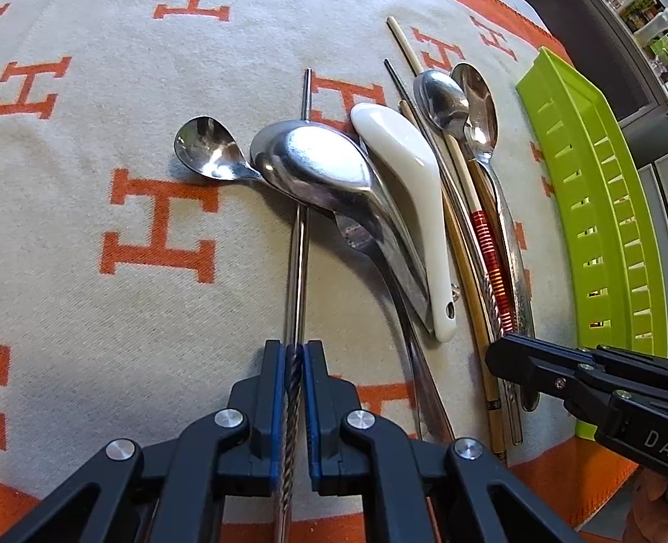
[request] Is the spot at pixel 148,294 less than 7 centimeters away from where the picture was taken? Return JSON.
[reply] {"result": false}
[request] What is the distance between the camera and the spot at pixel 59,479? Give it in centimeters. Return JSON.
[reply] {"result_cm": 8.4}
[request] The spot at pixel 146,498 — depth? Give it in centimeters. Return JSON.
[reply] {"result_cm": 5.9}
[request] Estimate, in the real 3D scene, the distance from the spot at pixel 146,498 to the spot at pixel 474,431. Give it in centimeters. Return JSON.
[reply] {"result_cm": 14.9}
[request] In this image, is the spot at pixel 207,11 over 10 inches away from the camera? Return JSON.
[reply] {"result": false}
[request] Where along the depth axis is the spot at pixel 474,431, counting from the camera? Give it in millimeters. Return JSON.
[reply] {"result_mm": 152}
